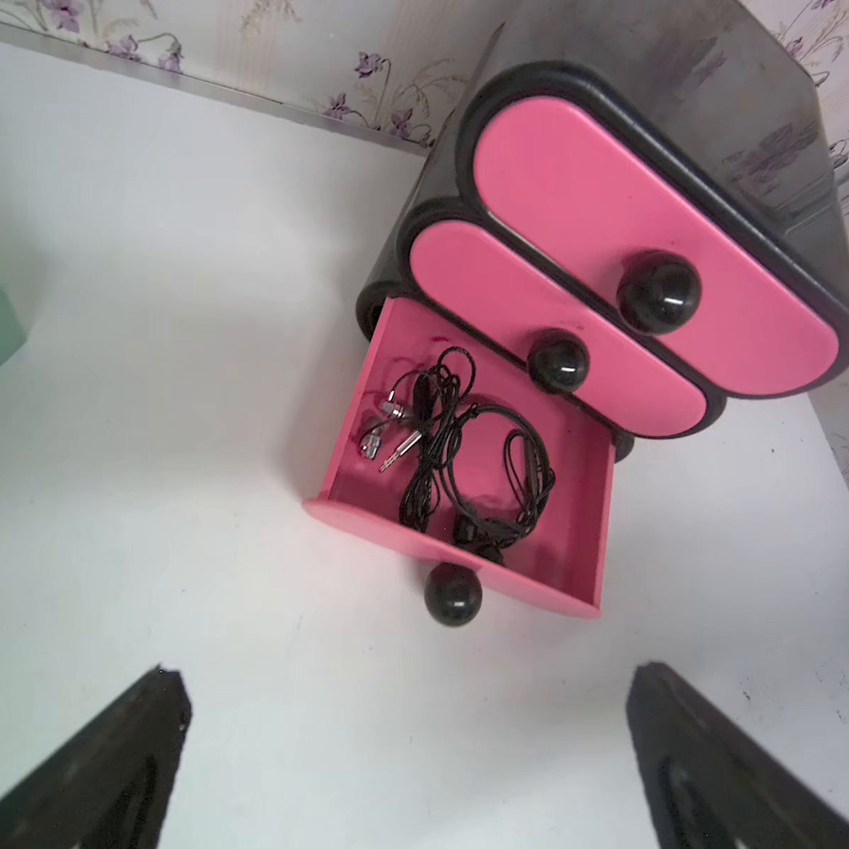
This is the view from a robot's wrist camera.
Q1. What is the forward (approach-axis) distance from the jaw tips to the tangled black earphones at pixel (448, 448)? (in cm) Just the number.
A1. 17.7

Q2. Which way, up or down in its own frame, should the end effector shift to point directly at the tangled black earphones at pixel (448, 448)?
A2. down

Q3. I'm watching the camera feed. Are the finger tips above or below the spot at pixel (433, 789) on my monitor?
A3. above

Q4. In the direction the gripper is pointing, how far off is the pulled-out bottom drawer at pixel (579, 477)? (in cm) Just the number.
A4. 21.2

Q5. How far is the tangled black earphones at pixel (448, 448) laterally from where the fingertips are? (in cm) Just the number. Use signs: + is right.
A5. 2.1

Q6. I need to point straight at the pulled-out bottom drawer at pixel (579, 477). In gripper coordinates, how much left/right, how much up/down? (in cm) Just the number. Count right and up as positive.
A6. [11.5, -9.3]

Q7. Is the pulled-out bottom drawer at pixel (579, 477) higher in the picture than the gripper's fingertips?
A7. yes

